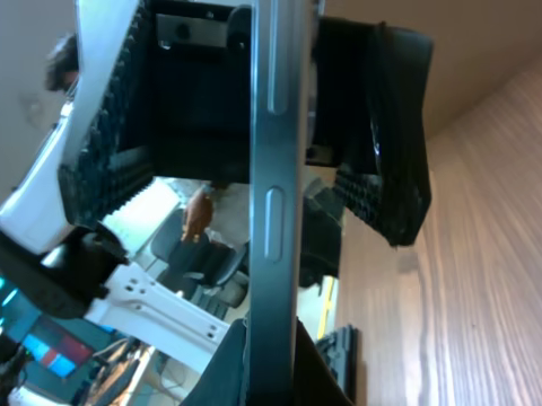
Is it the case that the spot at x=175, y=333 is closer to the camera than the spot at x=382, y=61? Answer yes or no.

No.

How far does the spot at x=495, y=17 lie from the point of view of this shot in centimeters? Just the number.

61.1

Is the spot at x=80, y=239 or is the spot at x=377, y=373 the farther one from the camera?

spot at x=377, y=373

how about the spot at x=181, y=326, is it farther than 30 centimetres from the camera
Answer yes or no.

Yes.

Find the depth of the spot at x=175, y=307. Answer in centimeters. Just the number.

40.8

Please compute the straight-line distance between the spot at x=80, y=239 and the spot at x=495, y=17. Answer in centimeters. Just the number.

71.4

